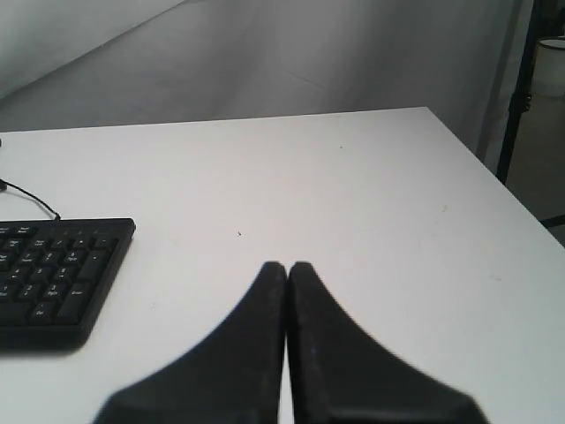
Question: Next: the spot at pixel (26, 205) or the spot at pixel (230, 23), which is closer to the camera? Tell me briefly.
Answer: The spot at pixel (26, 205) is nearer the lens.

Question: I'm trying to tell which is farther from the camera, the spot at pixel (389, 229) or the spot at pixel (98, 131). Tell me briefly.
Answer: the spot at pixel (98, 131)

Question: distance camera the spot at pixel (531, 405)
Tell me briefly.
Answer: It's about 27.0 centimeters away.

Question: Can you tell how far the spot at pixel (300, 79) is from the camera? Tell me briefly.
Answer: It's about 89.1 centimeters away.

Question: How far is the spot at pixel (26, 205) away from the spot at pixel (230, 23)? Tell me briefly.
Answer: Close to 50.7 centimeters.

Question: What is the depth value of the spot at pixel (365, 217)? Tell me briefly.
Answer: Somewhere near 44.3 centimeters.

